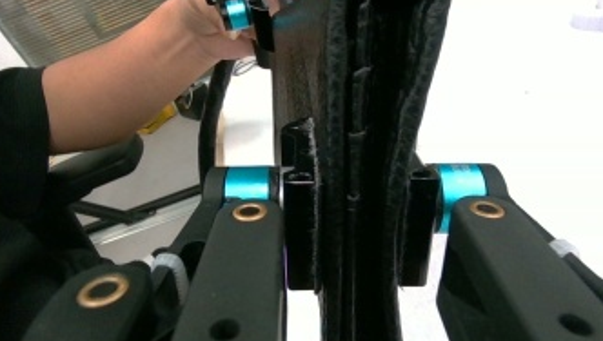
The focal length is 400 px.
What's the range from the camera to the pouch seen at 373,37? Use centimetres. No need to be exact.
About 7 centimetres from the camera.
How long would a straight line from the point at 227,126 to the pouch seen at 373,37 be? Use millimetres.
About 392 millimetres, straight-line.
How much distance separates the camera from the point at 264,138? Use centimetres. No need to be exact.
40 centimetres.
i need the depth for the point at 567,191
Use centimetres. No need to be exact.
About 22 centimetres from the camera.
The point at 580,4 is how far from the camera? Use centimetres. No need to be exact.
About 40 centimetres from the camera.
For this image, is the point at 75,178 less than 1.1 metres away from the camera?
Yep
